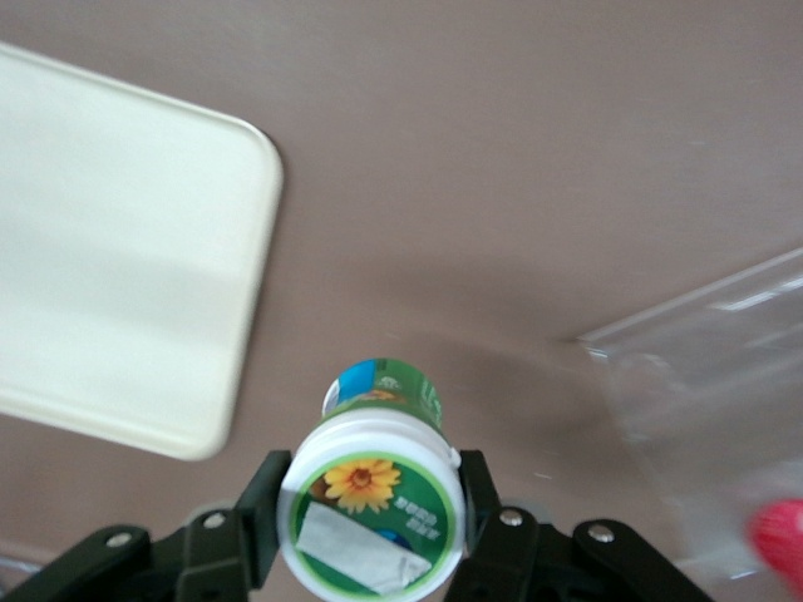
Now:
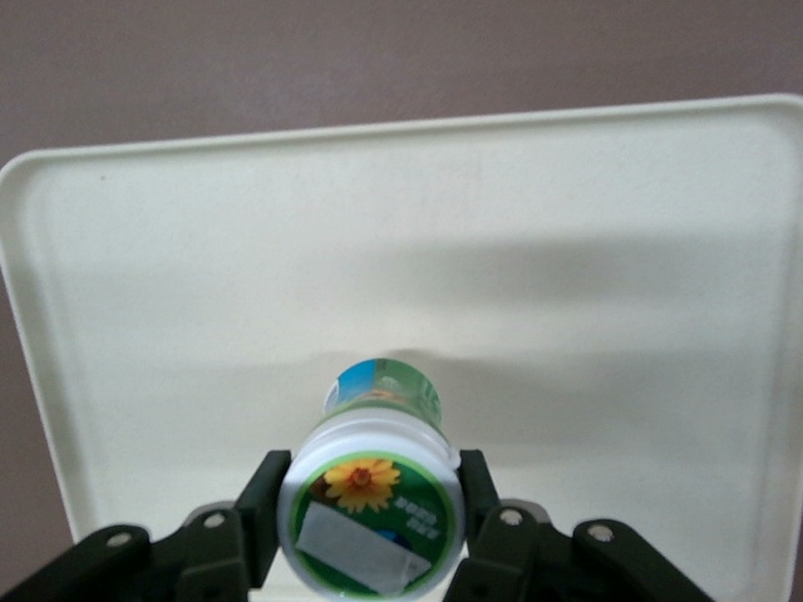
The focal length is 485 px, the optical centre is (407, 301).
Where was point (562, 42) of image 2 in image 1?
[139, 40]
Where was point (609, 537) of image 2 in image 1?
on the gripper
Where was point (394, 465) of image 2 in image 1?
moved
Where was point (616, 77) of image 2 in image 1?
[169, 75]
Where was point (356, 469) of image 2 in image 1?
moved
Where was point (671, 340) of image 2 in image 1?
[181, 254]
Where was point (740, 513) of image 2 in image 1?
[211, 380]
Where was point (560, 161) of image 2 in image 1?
[126, 115]
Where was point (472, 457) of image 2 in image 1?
on the gripper
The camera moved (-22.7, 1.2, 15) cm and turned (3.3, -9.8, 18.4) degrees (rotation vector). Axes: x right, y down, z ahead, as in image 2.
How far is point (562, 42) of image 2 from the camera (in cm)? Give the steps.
Same point in image 1: (139, 40)
Lens distortion: small
Without the rotation = (139, 40) rotated by (-3.3, 9.8, -18.4) degrees = (187, 169)
Shift in x = 187 − 562 = -375 px
Pixels from centre = 187 − 407 = -220 px
Depth = (focal length × move right − pixels from centre × move ahead) / shift = (485 × (-22.7) − (-220) × 15) / (-375) = (-11009.5 − (-3300)) / (-375) = -7709.5 / (-375) = 20.6 cm
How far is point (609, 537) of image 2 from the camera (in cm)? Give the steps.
Same point in image 1: it moves with the camera, so can't triangulate
Estimated depth ≈ 9.5 cm
